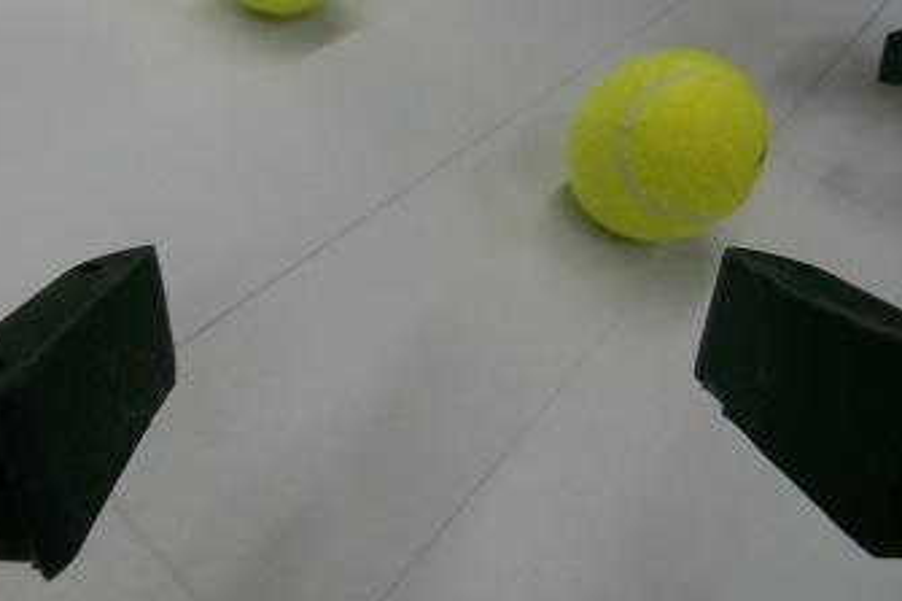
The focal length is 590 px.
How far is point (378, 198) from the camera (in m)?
0.22
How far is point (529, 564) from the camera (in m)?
0.15
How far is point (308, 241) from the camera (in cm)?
20.3
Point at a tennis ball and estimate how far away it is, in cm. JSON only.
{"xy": [669, 128], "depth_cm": 18.2}
